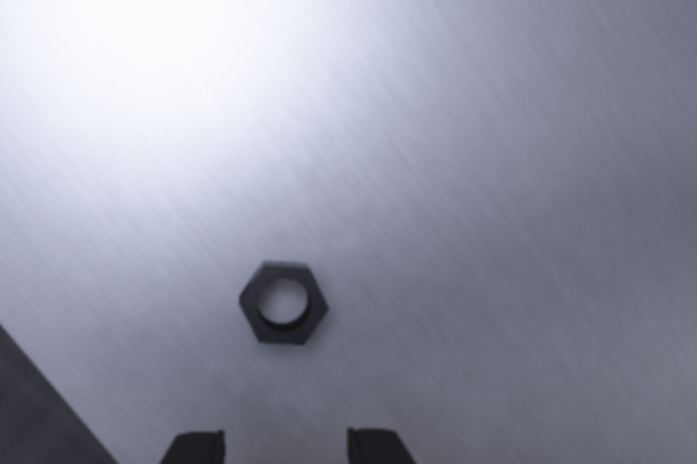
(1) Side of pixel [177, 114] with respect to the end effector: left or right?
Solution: Left, that's it.
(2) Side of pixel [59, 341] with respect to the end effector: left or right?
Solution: Left, that's it.
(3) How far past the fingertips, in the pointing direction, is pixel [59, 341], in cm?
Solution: Pixel [59, 341]: 3.2 cm.
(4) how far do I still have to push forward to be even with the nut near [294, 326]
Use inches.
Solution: Close to 1.2 in.
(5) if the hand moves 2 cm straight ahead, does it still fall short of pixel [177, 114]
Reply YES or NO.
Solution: YES
